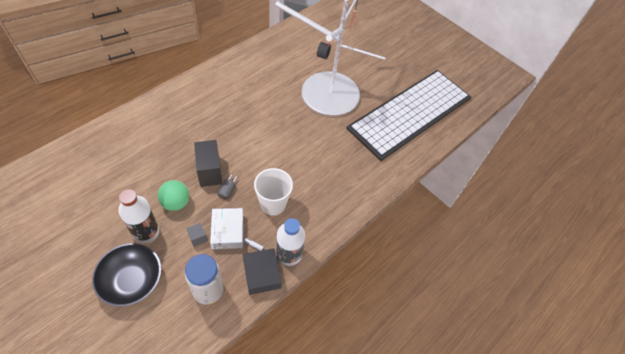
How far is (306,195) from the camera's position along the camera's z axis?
1058 mm

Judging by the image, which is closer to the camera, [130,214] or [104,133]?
[130,214]

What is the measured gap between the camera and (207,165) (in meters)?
0.999

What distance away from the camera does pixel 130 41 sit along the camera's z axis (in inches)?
88.45

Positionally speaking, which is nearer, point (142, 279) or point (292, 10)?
point (142, 279)

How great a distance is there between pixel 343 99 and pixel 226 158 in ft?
1.165

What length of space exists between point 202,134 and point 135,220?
1.065 feet

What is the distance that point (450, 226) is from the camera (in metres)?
1.951

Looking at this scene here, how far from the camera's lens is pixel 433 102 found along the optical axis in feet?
4.041

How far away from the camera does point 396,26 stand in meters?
1.418

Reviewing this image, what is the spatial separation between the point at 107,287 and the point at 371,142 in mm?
677

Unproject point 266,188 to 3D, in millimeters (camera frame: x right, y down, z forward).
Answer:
(-105, 26, 1026)

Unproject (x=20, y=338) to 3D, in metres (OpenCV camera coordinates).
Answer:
(-0.544, 0.301, 0.840)

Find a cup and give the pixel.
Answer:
[273, 189]

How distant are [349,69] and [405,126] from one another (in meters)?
0.253

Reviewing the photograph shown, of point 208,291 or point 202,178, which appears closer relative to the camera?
point 208,291

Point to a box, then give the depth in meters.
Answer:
[262,271], 0.913 meters

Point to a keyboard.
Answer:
(407, 114)

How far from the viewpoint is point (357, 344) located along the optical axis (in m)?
1.651

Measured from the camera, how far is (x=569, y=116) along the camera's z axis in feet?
7.776

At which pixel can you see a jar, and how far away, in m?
(204,279), 0.808 m
